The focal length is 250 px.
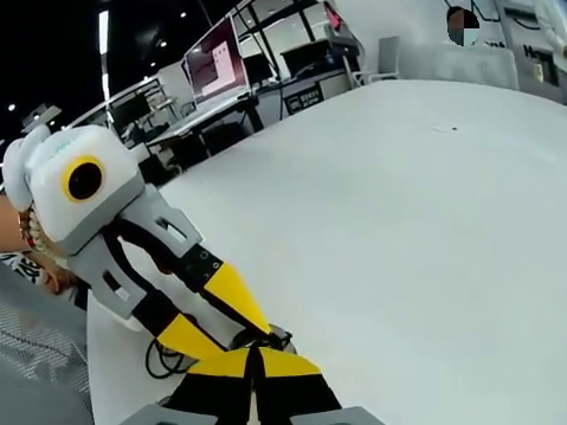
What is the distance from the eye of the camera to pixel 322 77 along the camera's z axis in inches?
75.05

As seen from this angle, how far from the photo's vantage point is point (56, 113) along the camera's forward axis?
8.900 feet

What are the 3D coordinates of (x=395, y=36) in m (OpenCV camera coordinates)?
(0.923, -1.372, 1.453)

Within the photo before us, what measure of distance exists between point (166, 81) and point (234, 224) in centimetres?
492.7

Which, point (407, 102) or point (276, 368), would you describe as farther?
point (407, 102)

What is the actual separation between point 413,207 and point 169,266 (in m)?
0.22

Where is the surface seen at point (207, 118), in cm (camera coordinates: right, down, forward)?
(-18.2, -23.3, 56.8)

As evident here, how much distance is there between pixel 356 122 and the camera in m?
0.48

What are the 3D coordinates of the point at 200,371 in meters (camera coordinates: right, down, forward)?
(-0.029, 0.059, 0.076)

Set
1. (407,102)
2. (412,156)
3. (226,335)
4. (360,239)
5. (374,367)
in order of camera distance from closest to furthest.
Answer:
1. (374,367)
2. (226,335)
3. (360,239)
4. (412,156)
5. (407,102)

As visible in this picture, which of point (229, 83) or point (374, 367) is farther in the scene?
point (229, 83)

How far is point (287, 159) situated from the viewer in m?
0.41

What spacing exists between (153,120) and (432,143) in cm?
395.0

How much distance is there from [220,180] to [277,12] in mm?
3677

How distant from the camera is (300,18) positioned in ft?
8.70

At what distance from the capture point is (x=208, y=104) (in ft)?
2.39

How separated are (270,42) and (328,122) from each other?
354.6 centimetres

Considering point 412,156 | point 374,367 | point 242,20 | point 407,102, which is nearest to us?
point 374,367

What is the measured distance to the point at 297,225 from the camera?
254mm

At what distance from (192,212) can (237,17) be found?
4.01m

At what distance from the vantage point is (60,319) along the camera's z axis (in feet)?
0.63

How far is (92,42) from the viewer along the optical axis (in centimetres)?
194.6
